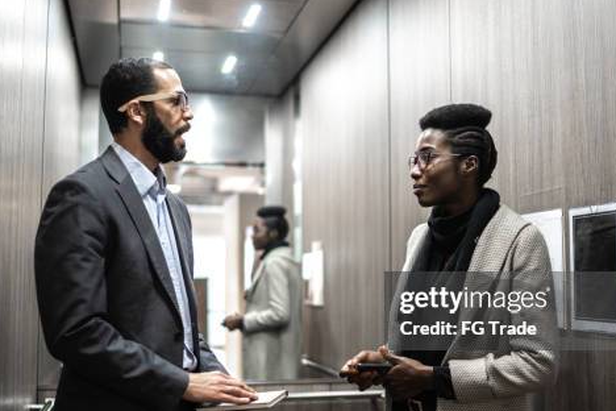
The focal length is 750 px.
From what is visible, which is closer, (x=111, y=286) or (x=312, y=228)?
(x=111, y=286)

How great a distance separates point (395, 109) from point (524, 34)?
3.33 feet

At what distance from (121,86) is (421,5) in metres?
1.58

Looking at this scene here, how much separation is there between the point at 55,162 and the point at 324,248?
1295mm

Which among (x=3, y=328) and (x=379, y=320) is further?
(x=379, y=320)

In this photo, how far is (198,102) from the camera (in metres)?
3.04

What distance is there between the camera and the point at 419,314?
83.1 inches

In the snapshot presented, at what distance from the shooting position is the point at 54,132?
9.62 feet

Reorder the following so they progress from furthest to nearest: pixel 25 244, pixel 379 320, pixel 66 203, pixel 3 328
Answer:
pixel 379 320 → pixel 25 244 → pixel 3 328 → pixel 66 203

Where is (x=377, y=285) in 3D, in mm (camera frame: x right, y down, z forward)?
(314, 362, 3378)

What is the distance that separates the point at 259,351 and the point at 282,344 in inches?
5.5

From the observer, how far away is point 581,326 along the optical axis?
1977mm

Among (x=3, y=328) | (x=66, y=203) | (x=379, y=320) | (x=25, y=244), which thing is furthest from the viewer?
(x=379, y=320)

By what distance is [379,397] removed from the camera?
3094 mm

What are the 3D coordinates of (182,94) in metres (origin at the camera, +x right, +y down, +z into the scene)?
(-0.35, -0.31, 2.07)

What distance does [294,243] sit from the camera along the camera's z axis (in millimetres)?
3427

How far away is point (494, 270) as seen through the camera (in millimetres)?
1923

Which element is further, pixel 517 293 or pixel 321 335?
pixel 321 335

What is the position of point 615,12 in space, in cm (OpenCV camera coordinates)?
(79, -50, 193)

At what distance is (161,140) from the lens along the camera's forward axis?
200cm

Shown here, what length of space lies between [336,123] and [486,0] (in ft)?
3.82

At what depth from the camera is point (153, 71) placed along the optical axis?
2.04m

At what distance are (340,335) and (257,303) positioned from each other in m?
0.51
